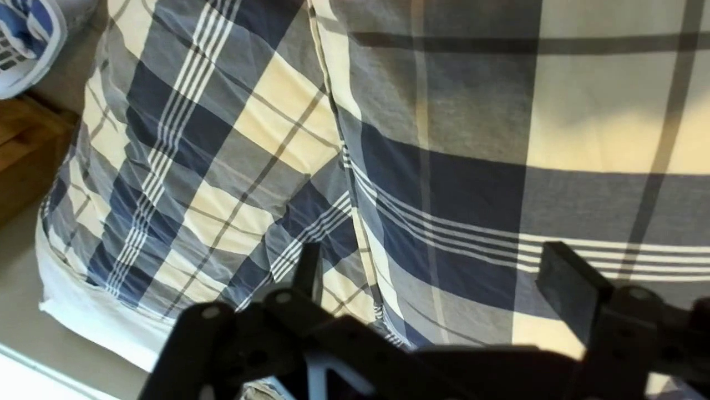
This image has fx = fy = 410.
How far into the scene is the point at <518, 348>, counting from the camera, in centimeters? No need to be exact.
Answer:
10cm
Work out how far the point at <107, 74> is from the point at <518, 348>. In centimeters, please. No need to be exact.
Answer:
77cm
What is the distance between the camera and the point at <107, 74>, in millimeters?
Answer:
668mm
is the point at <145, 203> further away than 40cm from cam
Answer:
Yes
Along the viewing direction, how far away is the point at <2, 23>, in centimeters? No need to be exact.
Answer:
121cm
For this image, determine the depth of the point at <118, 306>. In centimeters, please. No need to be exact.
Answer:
116cm
